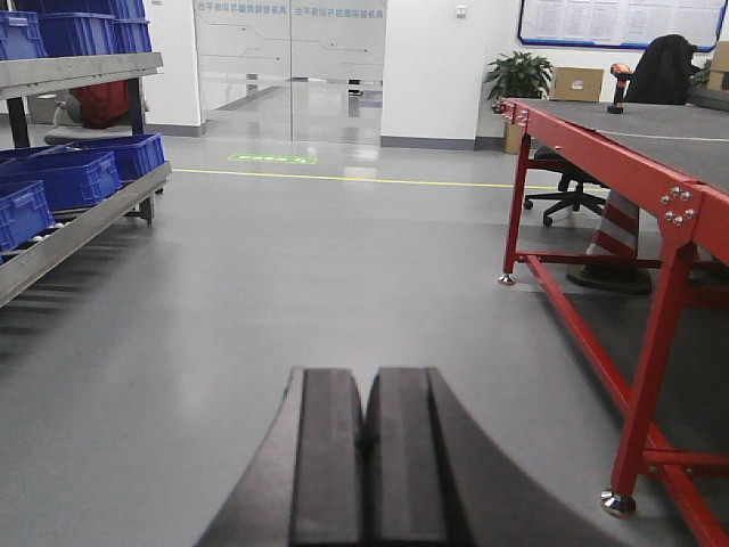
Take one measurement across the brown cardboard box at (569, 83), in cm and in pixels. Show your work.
True size ≈ 23.2 cm
Endpoints: (552, 83), (601, 85)
Size in the image = sqrt((601 - 552)^2 + (85 - 83)^2) = 49 px
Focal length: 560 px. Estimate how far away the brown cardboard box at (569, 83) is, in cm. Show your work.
Depth = focal length * true size / size in the image = 560 * 23.2 / 49 = 265.1 cm
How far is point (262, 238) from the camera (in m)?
3.001
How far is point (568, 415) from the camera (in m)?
1.669
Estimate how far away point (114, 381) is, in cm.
173.3
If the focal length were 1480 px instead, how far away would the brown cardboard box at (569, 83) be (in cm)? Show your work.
Depth = focal length * true size / size in the image = 1480 * 23.2 / 49 = 700.7 cm
